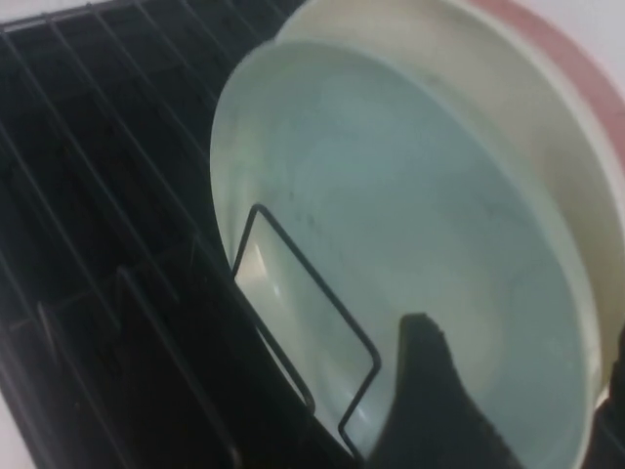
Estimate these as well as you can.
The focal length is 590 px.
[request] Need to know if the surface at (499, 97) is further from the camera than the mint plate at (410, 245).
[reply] no
